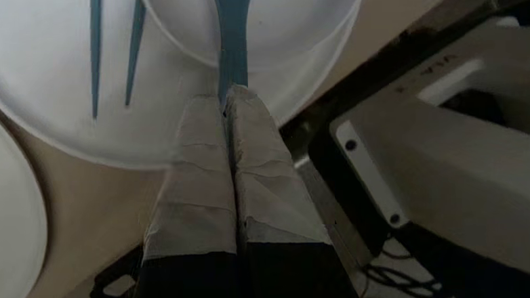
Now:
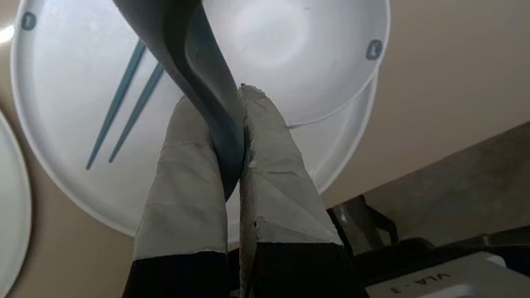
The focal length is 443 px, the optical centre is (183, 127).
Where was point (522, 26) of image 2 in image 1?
out of view
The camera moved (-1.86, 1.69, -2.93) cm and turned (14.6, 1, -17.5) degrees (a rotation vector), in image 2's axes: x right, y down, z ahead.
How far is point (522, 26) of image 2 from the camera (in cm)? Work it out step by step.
Match in image 1: out of view, so can't triangulate
Estimated depth ~ 31.1 cm
